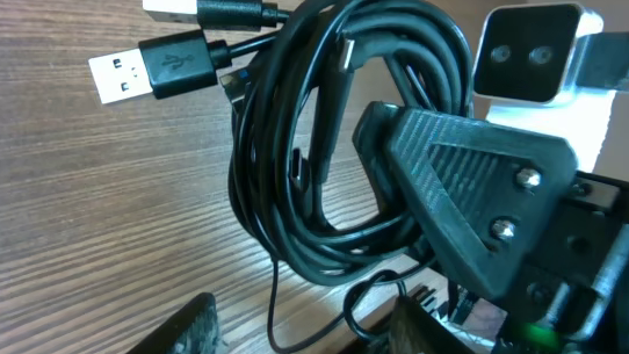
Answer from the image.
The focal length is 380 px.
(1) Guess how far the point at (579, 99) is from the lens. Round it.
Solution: 16 cm
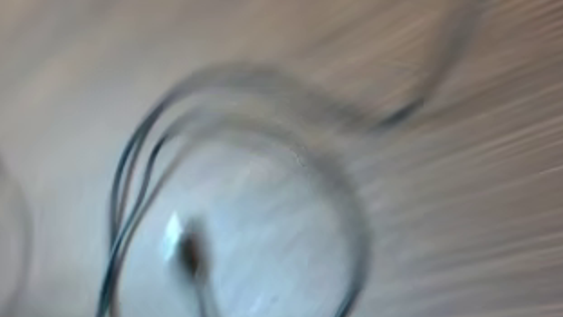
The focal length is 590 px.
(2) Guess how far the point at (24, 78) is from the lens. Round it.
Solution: 42 cm
